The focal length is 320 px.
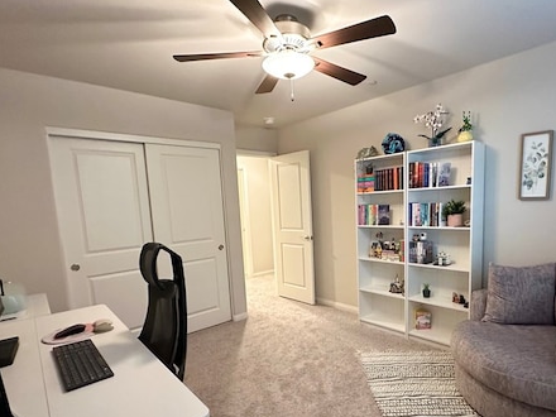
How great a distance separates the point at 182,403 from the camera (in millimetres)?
1017

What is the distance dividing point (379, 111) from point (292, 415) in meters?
2.88

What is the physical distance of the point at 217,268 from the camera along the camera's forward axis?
370 centimetres

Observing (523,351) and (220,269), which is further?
(220,269)

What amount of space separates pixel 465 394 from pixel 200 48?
2900 millimetres

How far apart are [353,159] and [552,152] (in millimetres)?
1890

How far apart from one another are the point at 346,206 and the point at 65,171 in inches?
106

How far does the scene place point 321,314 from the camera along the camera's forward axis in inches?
148

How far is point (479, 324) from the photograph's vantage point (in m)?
2.01

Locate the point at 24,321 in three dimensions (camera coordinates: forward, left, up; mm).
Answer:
(2035, 1455, -681)

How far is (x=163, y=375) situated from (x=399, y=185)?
2.54m

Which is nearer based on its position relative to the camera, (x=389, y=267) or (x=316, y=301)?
(x=389, y=267)

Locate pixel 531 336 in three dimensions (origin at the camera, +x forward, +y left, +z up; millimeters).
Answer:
(1769, -1631, -823)

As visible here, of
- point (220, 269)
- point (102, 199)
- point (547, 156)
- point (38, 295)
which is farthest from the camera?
point (220, 269)

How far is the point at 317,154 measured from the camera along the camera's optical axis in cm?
405

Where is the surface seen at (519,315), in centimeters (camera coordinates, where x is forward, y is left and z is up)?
(196, -170, -75)

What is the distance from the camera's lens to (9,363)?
1448mm

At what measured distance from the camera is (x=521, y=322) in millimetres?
1956

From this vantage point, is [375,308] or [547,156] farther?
[375,308]

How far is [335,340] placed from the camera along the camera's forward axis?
9.76ft

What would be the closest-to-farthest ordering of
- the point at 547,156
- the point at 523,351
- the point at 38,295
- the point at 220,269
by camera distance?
the point at 523,351, the point at 547,156, the point at 38,295, the point at 220,269

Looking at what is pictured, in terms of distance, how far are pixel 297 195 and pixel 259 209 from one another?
197cm

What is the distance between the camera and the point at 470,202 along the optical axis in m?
2.43
